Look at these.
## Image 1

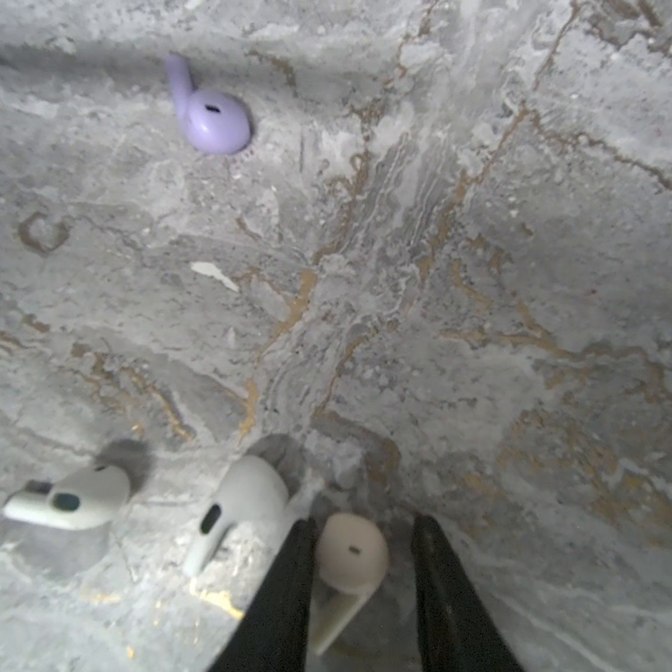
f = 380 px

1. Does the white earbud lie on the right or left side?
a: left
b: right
a
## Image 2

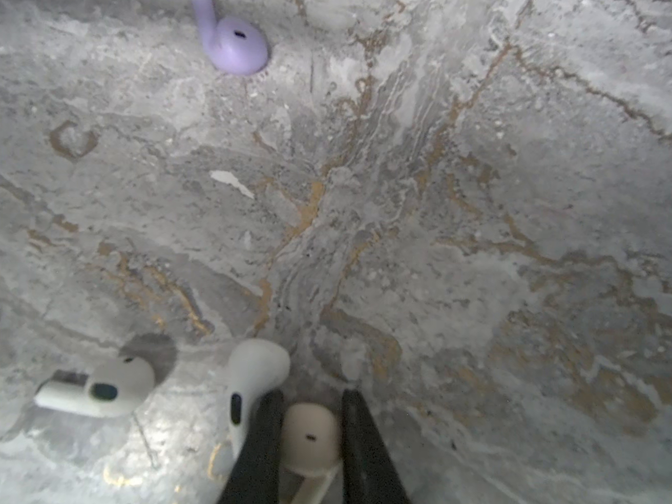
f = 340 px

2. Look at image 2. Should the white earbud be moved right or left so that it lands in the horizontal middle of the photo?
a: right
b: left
a
